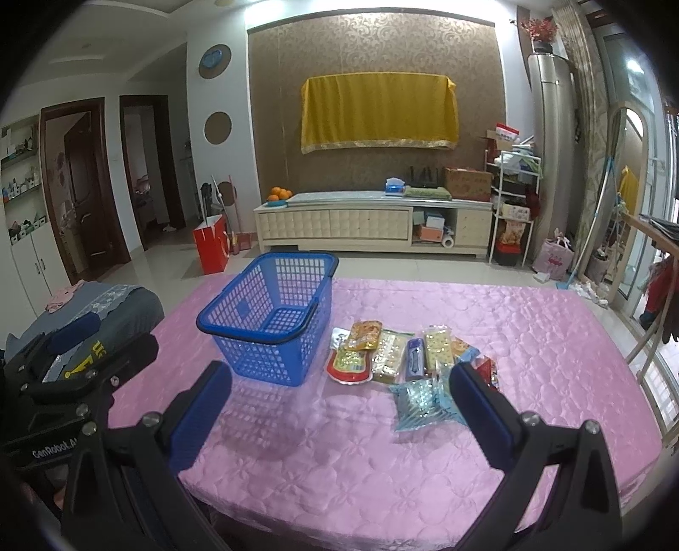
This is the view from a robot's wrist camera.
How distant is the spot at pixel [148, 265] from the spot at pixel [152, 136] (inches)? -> 85.5
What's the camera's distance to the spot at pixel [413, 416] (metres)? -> 0.295
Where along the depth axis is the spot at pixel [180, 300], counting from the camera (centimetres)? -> 148.1
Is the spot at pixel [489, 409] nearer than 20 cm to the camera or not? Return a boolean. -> True
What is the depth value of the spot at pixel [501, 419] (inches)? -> 2.5
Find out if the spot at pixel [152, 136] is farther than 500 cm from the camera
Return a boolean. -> False
